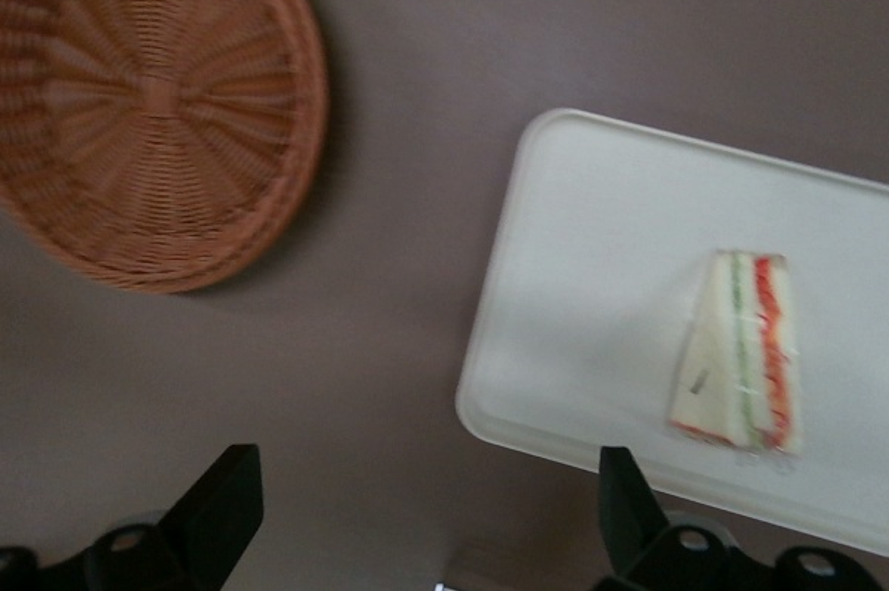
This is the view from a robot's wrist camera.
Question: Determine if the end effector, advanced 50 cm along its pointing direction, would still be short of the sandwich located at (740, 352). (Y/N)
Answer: N

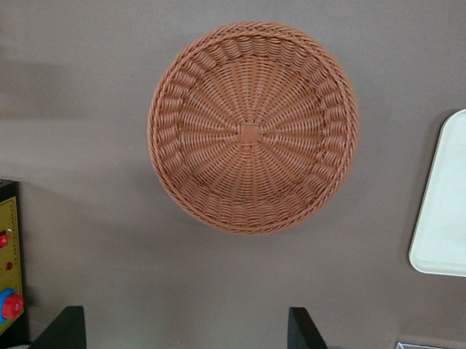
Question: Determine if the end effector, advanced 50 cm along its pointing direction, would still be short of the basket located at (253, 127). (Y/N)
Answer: N

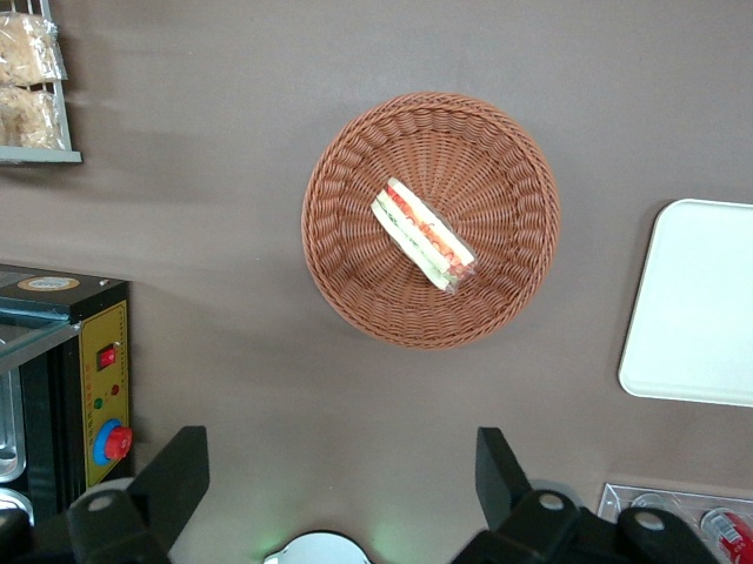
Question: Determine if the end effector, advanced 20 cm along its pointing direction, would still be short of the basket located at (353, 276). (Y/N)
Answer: Y

